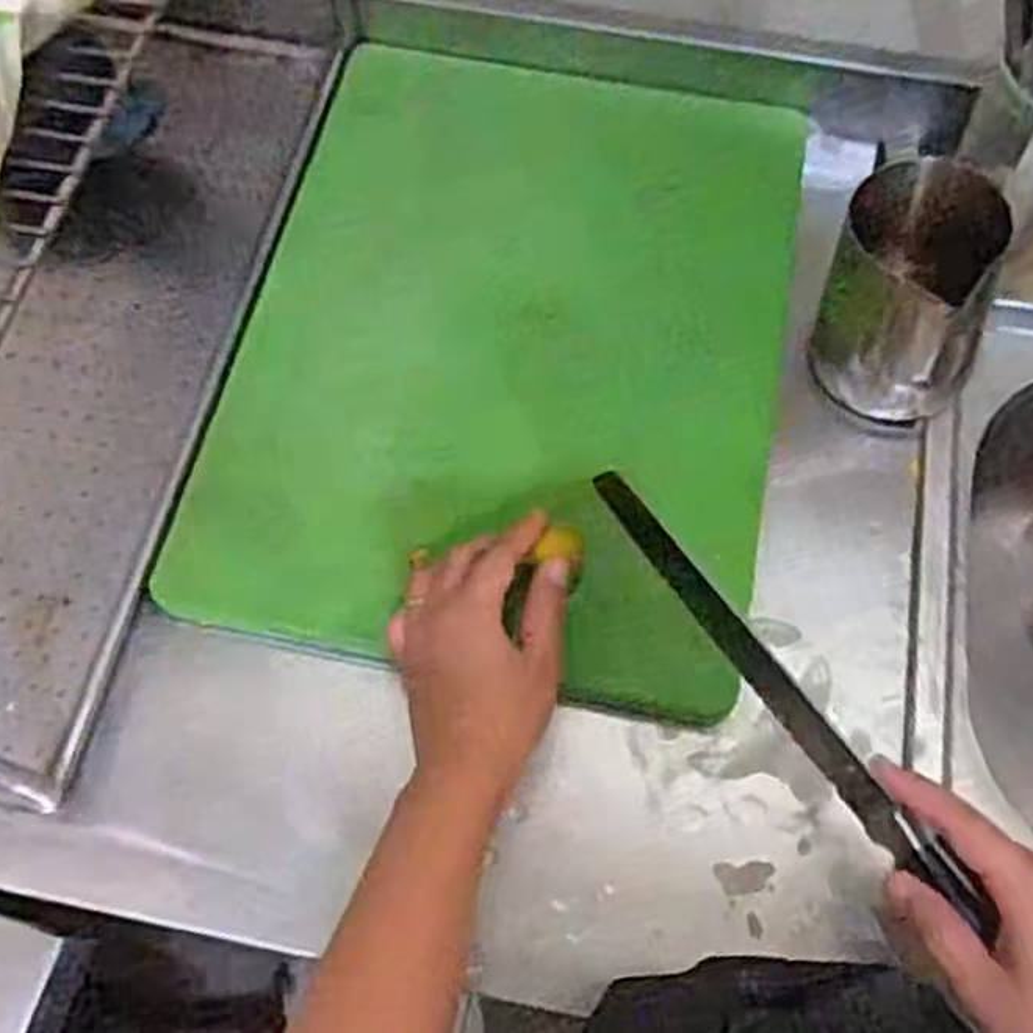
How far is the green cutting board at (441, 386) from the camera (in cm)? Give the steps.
Edges: (471, 59), (381, 657)
Actual size ~ 33.2 cm
Size in pixels = sqrt((471 - 381)**2 + (657 - 59)**2) = 605 px
Focal length ~ 1060 px
Depth = focal length * actual size / size in pixels = 1060 * 33.2 / 605 = 58.2 cm
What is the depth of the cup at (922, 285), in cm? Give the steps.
Edges: (950, 156), (869, 421)
Actual size ~ 14.0 cm
Size in pixels = sqrt((950 - 869)**2 + (421 - 156)**2) = 277 px
Depth = focal length * actual size / size in pixels = 1060 * 14.0 / 277 = 53.6 cm
